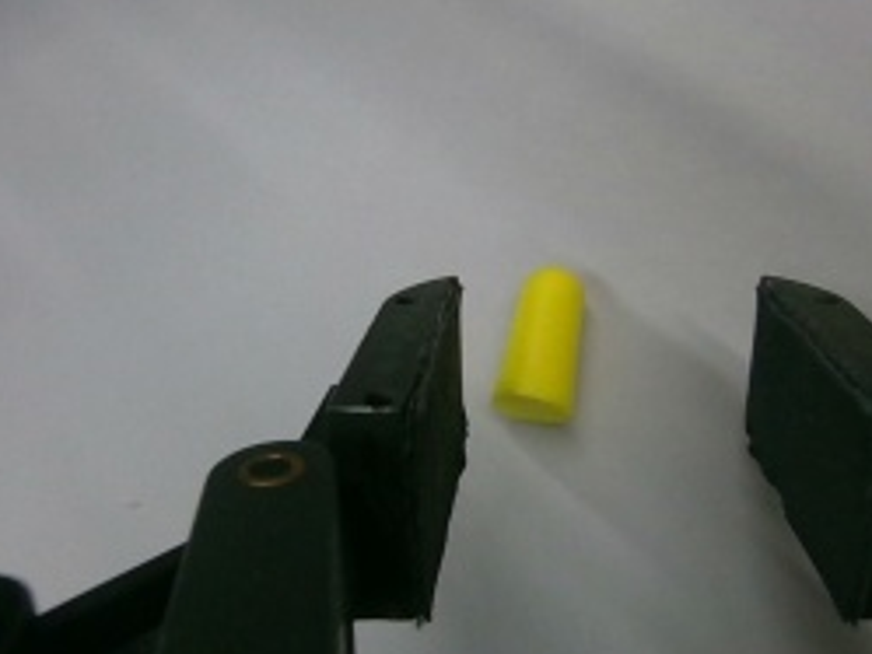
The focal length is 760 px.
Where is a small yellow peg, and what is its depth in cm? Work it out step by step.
Position in the image: (541, 347)
Edge pixels: (532, 420), (549, 267)
Span in the image = sqrt((549 - 532)**2 + (420 - 267)**2) = 154 px
Real span ~ 2.5 cm
Depth = focal length * real span / span in the image = 760 * 2.5 / 154 = 12.3 cm
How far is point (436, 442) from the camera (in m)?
0.080
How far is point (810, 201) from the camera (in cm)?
13.1
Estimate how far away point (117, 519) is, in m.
0.128
